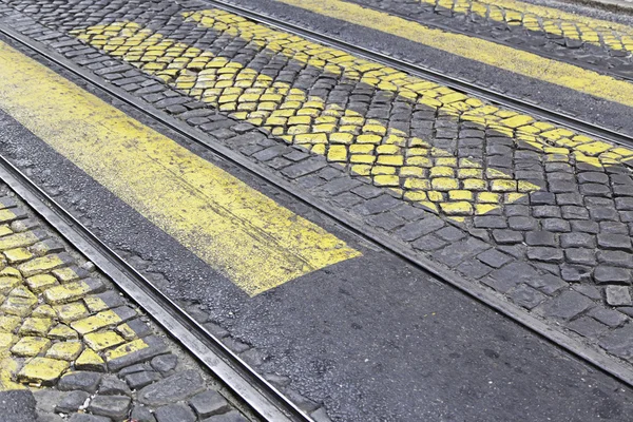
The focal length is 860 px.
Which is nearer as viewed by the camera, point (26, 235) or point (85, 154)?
point (26, 235)

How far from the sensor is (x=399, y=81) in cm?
834

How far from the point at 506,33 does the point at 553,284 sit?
5151 mm

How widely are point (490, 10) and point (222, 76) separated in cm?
377

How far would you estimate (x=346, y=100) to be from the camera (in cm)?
791

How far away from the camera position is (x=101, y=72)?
8.59 meters

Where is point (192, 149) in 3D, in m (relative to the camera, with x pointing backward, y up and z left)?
(-6.97, 0.50, 1.00)

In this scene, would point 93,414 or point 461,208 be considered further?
point 461,208

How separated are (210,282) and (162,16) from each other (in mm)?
6049

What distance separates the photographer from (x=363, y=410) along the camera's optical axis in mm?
4148

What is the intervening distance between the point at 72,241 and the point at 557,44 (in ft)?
19.4

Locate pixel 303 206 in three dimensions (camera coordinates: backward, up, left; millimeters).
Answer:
(-6098, 34, 93)

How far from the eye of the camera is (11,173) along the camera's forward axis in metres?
6.50

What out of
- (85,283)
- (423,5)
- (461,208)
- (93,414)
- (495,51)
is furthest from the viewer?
(423,5)

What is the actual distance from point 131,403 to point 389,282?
1.74 meters

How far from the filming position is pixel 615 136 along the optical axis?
7.11 m

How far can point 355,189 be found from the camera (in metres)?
6.34

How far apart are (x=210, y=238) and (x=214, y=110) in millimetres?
2370

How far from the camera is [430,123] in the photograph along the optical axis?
7402 mm

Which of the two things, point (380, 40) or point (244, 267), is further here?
point (380, 40)

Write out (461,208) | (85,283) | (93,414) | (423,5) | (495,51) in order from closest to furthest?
(93,414)
(85,283)
(461,208)
(495,51)
(423,5)

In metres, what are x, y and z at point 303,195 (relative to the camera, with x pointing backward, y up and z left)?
(-6.21, 0.11, 0.09)

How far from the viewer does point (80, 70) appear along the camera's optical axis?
861 centimetres
